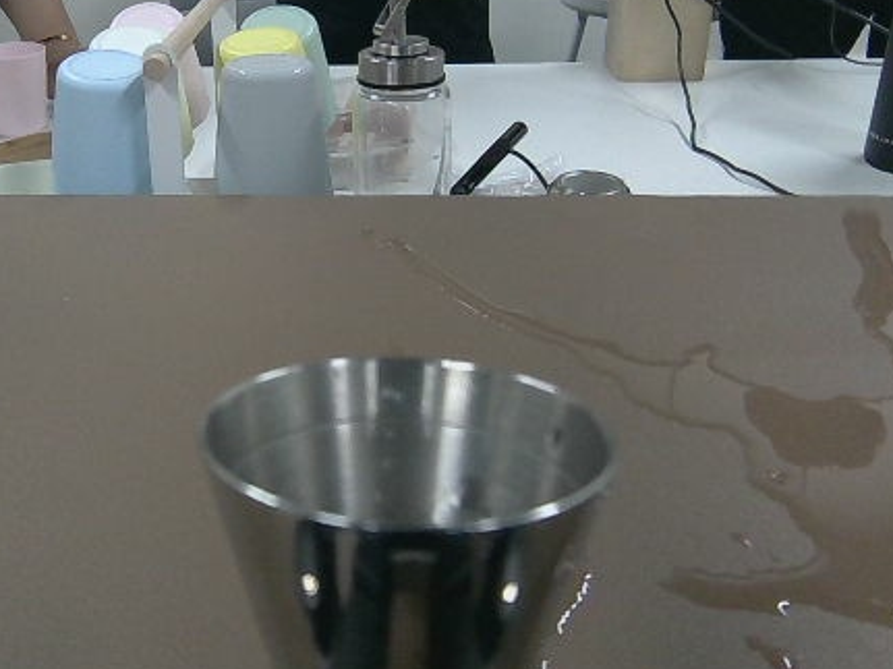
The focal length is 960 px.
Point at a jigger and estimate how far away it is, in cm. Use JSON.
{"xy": [347, 442], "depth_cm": 22.8}
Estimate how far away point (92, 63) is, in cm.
57.0
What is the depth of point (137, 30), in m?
0.645
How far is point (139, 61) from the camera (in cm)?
57.9
